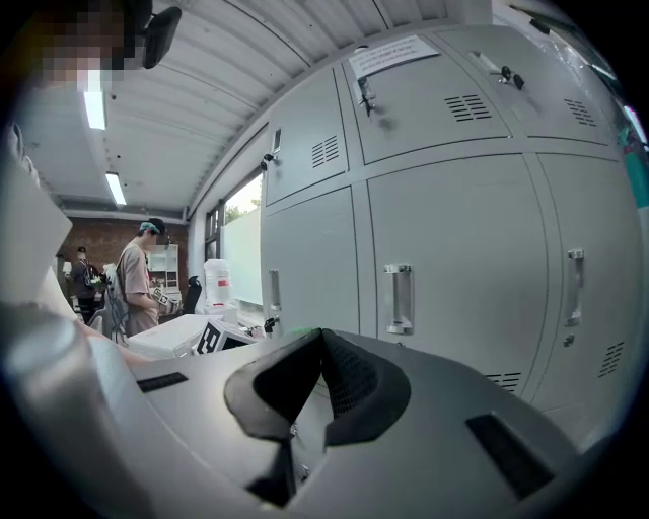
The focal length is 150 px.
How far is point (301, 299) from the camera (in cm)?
33.4
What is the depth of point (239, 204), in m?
2.13
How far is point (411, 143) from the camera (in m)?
0.20
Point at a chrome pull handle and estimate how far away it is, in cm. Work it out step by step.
Location: (398, 298)
Edges: (386, 299), (412, 298)
Size in the image = √((412 - 386)² + (299 - 298)²) = 26 px
Physical size ≈ 3.9 cm
Distance = focal length · physical size / size in the image = 150 · 3.9 / 26 = 22.5 cm
